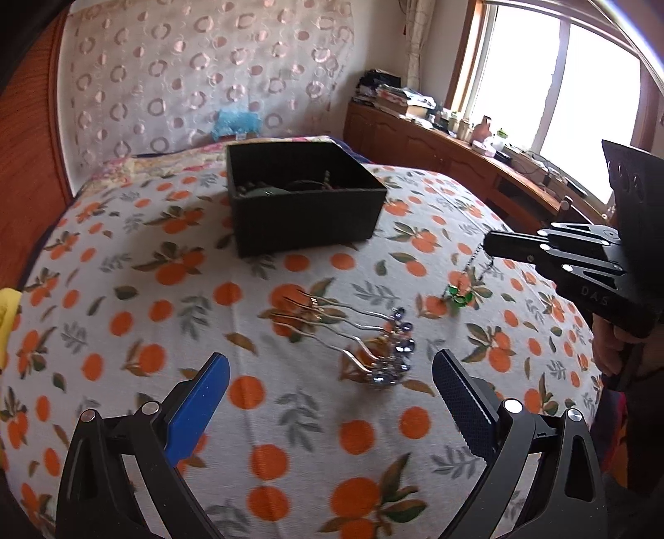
The scene depth at the spot at pixel (x=420, y=490) is 102 millimeters.
The segment joining the spot at pixel (x=388, y=312) and the spot at pixel (x=388, y=85) has a length of 2193 millimeters.
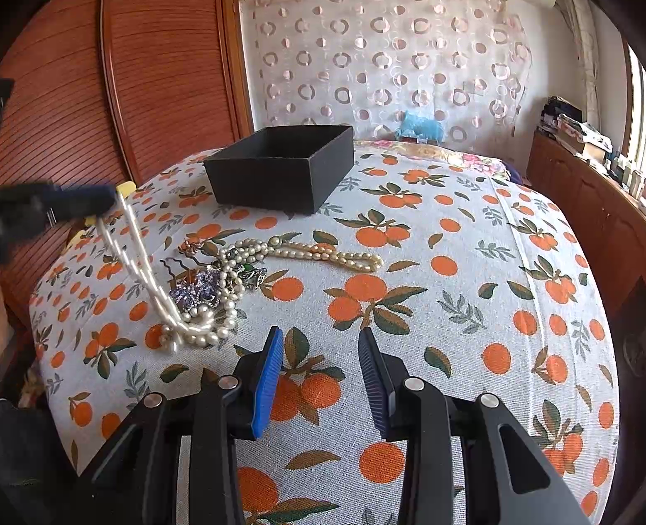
The scene depth at the spot at pixel (x=399, y=262) is 182 millimeters.
The segment joining the spot at pixel (x=452, y=370) and the spot at pixel (x=369, y=135) has a length of 2173 millimeters.
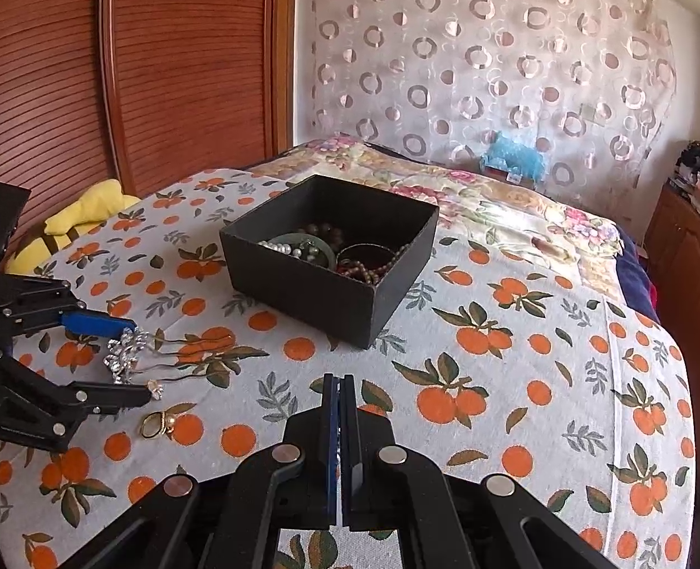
The scene depth at the spot at pixel (x=415, y=428) is 185 millimeters.
The segment joining the spot at pixel (x=312, y=66) and the spot at pixel (x=201, y=327) has a length of 2310 millimeters.
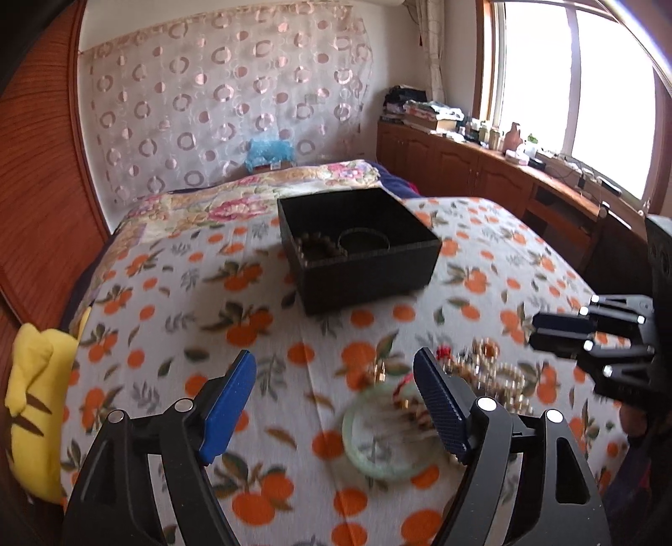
The scene depth at the spot at pixel (x=353, y=262) is 193 millimeters.
The segment joining the spot at pixel (x=435, y=173) and the spot at pixel (x=471, y=334) has a length of 1707 millimeters.
